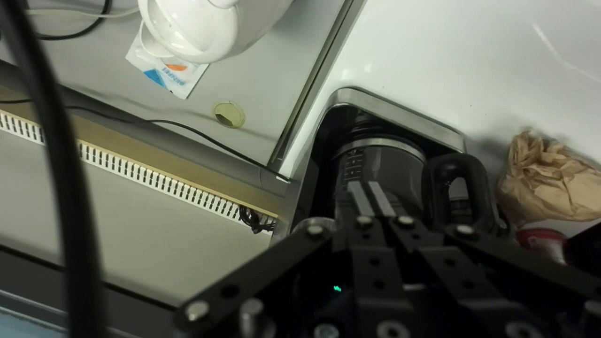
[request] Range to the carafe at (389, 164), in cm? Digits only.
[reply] 39.1
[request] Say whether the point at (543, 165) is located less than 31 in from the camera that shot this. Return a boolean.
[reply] True
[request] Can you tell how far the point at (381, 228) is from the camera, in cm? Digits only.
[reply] 12.8
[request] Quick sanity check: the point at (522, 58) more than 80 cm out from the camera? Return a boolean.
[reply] False
